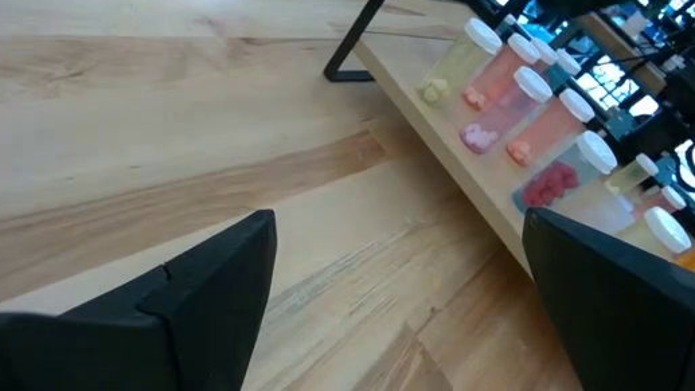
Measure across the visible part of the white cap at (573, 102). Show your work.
Real span: about 2.6 cm
Edges: (562, 91), (590, 119)
Span in the image = sqrt((590 - 562)^2 + (119 - 91)^2) = 40 px
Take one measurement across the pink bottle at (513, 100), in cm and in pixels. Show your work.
Real span: about 6.4 cm
Edges: (464, 142), (541, 77)
Span in the image = sqrt((541 - 464)^2 + (142 - 77)^2) = 101 px
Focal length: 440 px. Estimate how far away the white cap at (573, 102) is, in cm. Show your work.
Depth = focal length * real span / span in the image = 440 * 2.6 / 40 = 28.6 cm
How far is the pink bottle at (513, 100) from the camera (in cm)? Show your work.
Depth = focal length * real span / span in the image = 440 * 6.4 / 101 = 27.9 cm
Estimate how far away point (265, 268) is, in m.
0.097
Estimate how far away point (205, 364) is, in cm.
6.9
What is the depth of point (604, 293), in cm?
7.6
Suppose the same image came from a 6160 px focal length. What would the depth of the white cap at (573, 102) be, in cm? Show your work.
Depth = focal length * real span / span in the image = 6160 * 2.6 / 40 = 400.4 cm
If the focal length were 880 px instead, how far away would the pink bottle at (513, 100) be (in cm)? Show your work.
Depth = focal length * real span / span in the image = 880 * 6.4 / 101 = 55.8 cm
